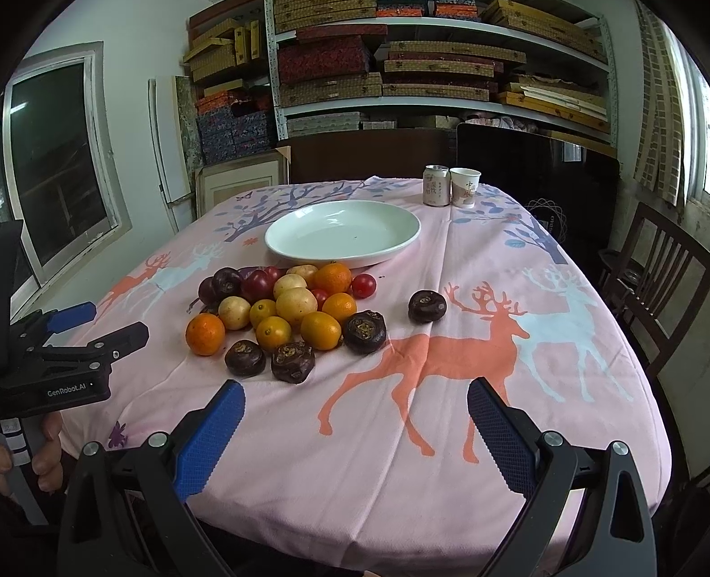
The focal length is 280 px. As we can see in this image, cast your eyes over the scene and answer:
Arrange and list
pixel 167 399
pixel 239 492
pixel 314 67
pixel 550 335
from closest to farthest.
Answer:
pixel 239 492
pixel 167 399
pixel 550 335
pixel 314 67

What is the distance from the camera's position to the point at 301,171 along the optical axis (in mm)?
1390

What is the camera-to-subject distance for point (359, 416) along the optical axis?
0.651 ft

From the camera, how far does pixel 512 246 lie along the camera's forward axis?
1.318 feet

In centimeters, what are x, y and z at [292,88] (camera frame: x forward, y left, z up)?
(115.1, 32.8, 105.4)

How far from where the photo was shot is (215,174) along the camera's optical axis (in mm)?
1418

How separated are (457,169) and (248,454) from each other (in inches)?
25.88

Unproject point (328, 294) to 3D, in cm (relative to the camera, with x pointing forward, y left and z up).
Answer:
(31.9, 3.1, -0.7)

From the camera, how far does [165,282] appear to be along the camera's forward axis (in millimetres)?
416

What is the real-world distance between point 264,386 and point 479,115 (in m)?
1.528

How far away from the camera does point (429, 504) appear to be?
0.132 m

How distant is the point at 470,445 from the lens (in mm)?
165

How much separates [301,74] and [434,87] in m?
0.646

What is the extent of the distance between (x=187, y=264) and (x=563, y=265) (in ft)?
2.153

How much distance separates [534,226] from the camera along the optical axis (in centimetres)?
46.0

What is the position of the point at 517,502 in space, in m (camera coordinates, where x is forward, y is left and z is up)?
(0.119, -0.109, -0.141)

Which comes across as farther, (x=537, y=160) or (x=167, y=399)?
(x=537, y=160)

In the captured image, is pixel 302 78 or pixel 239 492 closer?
pixel 239 492

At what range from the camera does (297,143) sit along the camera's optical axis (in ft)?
4.362

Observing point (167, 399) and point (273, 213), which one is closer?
point (167, 399)

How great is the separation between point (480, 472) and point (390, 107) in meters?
1.548

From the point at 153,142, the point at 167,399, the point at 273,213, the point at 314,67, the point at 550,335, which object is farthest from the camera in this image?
the point at 153,142

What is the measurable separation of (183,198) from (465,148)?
1.617 meters
